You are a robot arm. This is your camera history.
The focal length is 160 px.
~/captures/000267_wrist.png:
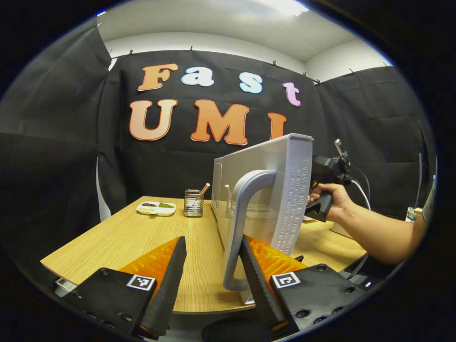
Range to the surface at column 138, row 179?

853 millimeters

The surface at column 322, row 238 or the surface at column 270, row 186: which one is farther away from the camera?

The surface at column 322, row 238

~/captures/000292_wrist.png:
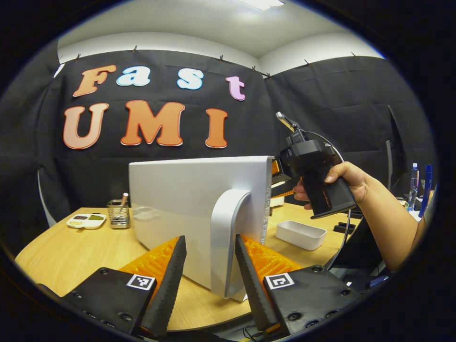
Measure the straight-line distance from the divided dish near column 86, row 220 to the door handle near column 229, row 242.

623 millimeters

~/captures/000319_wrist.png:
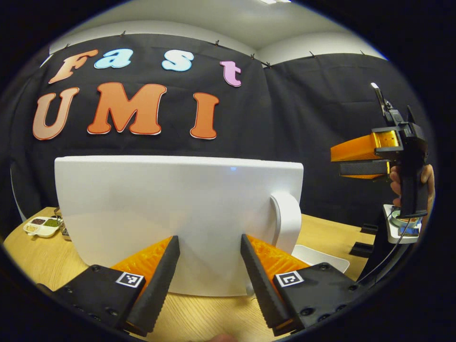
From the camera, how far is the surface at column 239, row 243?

152 millimeters

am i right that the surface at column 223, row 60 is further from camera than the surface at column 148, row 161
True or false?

True

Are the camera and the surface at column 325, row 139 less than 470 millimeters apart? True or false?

False

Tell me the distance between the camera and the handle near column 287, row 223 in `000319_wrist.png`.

135 millimeters

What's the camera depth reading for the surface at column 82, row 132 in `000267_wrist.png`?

531 millimeters

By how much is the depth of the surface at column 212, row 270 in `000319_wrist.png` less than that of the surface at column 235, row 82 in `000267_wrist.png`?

804 millimeters

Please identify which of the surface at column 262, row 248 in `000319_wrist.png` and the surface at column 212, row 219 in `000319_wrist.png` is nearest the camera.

The surface at column 262, row 248 in `000319_wrist.png`

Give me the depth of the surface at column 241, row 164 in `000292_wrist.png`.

145 millimeters

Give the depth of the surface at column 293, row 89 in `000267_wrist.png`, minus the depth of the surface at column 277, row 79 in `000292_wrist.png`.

-204 millimeters

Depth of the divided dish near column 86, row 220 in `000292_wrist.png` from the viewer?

369 millimeters

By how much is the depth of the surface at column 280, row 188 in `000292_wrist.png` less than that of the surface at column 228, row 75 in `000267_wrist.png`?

630 millimeters

